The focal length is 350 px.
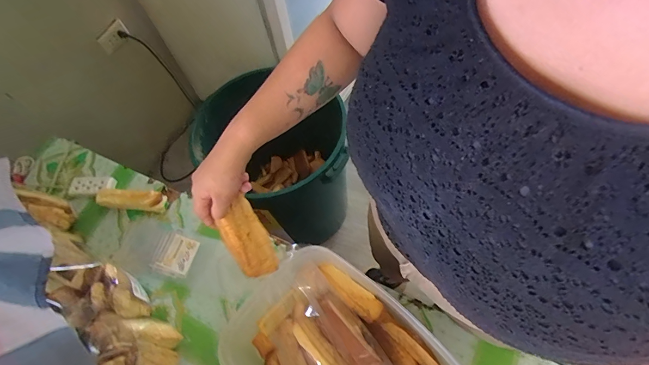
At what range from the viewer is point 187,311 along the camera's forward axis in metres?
0.677

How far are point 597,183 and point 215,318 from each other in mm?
660

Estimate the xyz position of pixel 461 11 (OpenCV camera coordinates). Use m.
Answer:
(0.071, -0.089, 0.181)

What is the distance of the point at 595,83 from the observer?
155 mm

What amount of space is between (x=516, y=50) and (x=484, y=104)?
0.029 metres

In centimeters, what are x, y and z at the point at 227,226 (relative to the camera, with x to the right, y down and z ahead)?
(-12.8, 5.8, 46.0)

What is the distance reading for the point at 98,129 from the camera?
1457 millimetres

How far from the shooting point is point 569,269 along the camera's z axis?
0.565ft

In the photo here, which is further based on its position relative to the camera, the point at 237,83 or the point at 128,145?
the point at 128,145

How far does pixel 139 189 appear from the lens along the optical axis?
0.799 meters

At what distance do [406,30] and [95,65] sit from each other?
1.326 metres

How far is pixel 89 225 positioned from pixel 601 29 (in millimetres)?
917

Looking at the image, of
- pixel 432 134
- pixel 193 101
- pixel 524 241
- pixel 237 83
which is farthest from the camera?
pixel 193 101

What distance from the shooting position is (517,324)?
0.674 feet

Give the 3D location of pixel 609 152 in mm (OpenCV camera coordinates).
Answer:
(121, -13, 147)

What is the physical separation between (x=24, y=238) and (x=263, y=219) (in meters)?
0.551

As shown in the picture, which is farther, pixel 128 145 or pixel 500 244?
pixel 128 145

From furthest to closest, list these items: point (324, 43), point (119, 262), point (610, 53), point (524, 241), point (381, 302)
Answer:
point (119, 262) > point (381, 302) > point (324, 43) > point (524, 241) > point (610, 53)

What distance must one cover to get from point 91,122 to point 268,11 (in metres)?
0.907

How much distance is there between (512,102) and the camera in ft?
0.564

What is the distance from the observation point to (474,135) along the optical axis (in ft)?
0.625

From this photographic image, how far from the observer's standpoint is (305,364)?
0.558 meters
